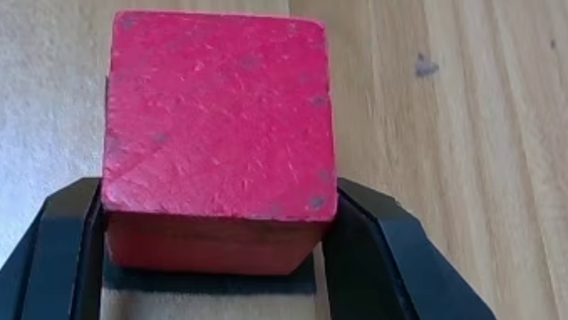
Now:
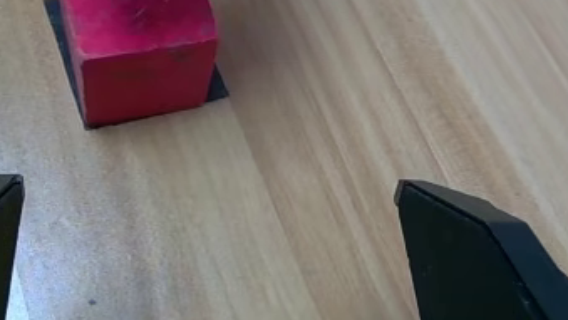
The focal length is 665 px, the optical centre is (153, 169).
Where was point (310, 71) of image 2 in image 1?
hidden
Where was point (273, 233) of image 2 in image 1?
out of view
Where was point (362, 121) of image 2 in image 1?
out of view
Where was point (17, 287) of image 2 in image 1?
out of view
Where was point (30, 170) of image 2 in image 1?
out of view
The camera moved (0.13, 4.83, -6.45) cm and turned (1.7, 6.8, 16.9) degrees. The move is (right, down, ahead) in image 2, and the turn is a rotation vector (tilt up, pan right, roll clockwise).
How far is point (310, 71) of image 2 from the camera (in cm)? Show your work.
Match in image 1: hidden, so can't triangulate
Depth by eye: about 22.5 cm
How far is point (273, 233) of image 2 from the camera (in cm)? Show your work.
Match in image 1: out of view, so can't triangulate
Depth by eye: about 20.0 cm
